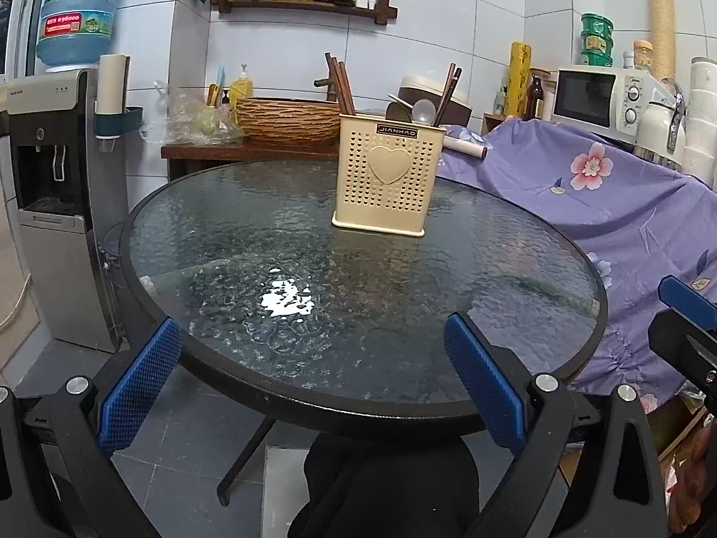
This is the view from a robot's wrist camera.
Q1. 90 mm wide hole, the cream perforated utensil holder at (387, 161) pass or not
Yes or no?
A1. No.

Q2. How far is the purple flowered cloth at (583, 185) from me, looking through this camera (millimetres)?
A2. Approximately 712 mm.

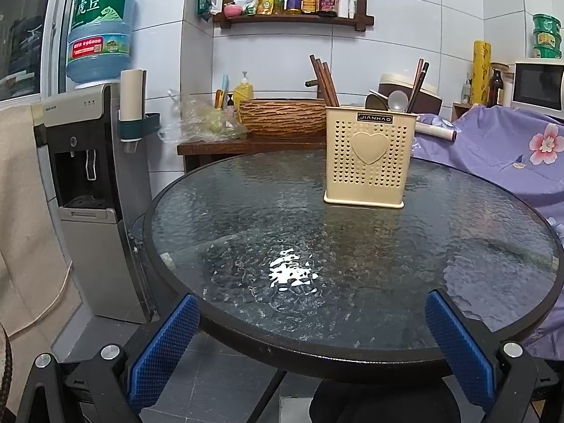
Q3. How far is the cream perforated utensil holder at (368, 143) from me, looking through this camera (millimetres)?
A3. Approximately 415 mm.

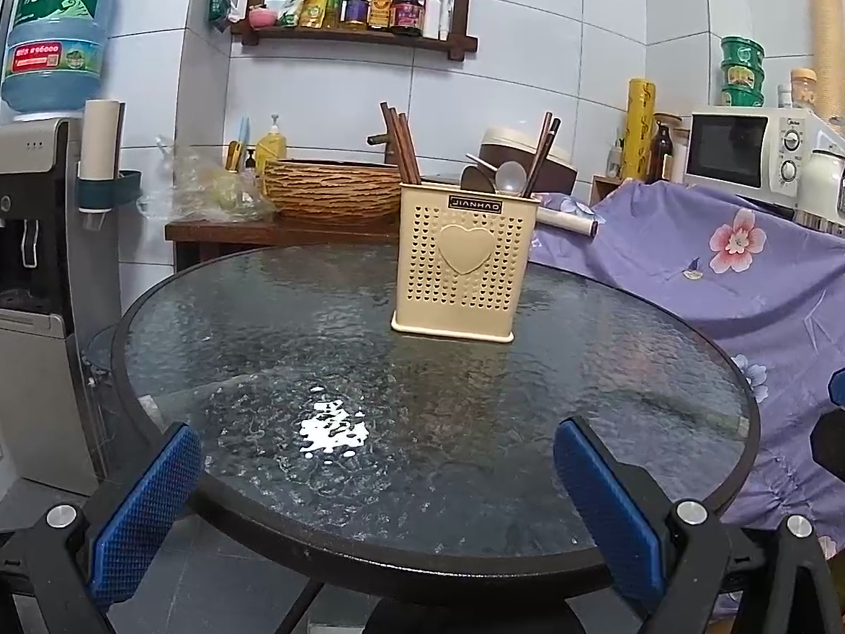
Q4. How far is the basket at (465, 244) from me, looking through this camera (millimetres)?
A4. Approximately 434 mm.

